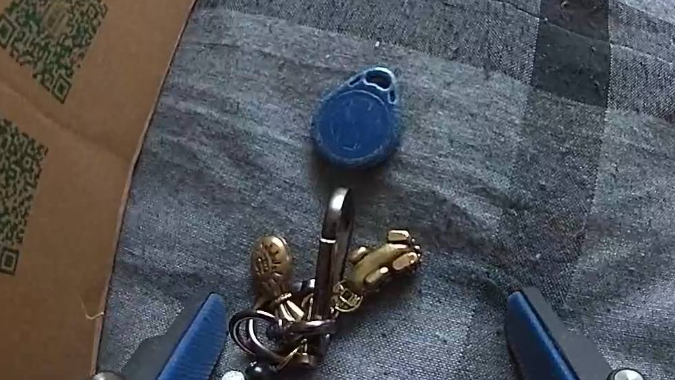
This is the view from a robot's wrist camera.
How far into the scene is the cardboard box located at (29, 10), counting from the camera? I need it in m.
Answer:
0.07 metres or so.
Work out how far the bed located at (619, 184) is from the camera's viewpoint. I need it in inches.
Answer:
Close to 4 inches.
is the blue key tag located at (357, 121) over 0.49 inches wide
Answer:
yep
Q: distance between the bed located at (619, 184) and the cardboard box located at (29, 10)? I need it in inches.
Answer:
6 inches or so.
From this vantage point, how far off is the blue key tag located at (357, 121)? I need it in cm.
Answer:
Around 12 centimetres.
